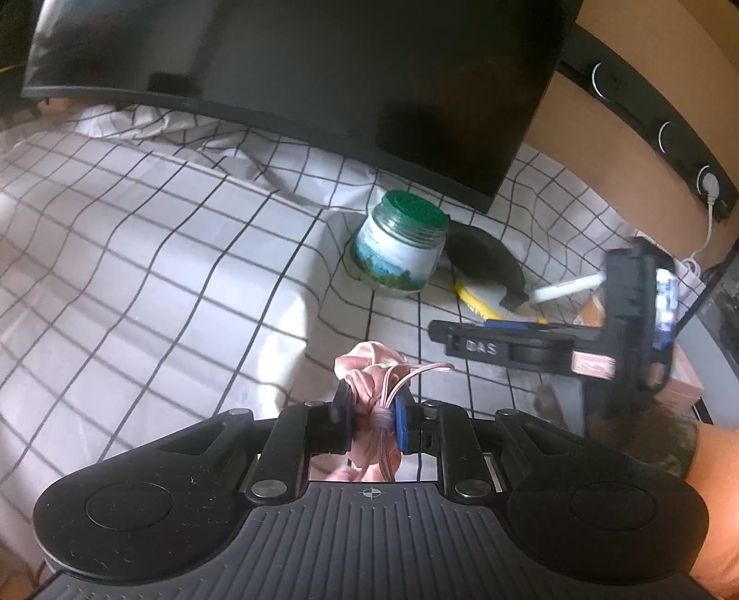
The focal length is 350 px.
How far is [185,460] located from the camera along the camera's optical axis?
61 millimetres

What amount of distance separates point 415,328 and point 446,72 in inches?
10.00

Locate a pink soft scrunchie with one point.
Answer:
(364,369)

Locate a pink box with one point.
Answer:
(683, 387)

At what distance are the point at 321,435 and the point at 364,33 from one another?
1.140 ft

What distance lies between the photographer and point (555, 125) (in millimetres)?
396

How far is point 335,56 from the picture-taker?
278 millimetres

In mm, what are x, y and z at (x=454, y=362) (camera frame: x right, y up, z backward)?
(72, -52, -291)

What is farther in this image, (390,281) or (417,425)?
(390,281)

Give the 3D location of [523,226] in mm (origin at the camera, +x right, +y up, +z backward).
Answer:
(212, 106, -436)

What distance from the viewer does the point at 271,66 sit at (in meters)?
0.285

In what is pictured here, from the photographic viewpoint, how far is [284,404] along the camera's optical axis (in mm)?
193

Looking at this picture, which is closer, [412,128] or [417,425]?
[417,425]

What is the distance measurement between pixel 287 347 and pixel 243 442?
14.2 cm

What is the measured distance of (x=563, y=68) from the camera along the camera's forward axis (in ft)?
1.121

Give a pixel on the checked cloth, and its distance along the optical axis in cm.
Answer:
[161, 276], 21.3 cm

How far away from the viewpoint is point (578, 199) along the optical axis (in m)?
0.427

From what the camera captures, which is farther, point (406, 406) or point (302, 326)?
point (302, 326)

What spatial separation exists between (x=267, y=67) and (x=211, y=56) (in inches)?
2.86

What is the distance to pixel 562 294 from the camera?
377 millimetres
